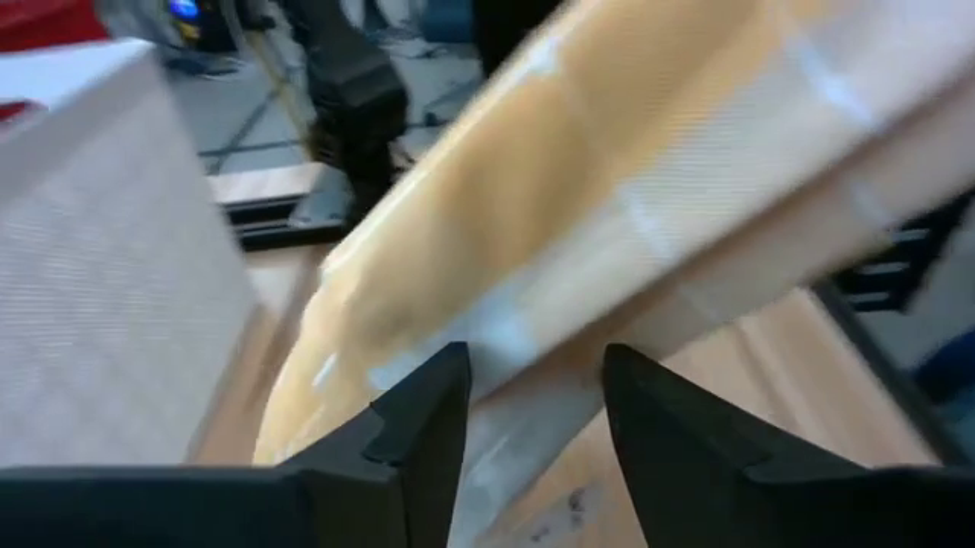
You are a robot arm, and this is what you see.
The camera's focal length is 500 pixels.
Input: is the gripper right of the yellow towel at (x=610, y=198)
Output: No
